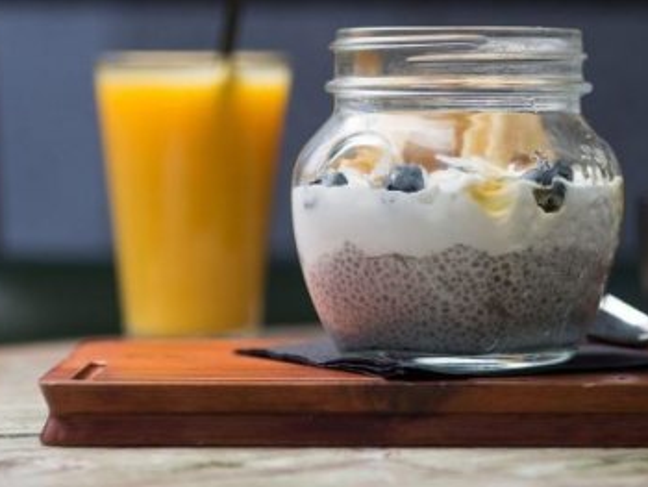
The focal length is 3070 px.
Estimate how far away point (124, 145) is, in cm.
131.8
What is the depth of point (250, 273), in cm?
132.8
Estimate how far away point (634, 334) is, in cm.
102.4
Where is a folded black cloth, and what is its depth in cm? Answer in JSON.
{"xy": [408, 371], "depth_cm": 90.6}
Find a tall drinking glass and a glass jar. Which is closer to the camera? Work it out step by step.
Tall drinking glass: pixel (191, 186), depth: about 131.7 cm
Glass jar: pixel (456, 199), depth: about 91.9 cm
Depths: 91.9 < 131.7
Closer to the camera: glass jar
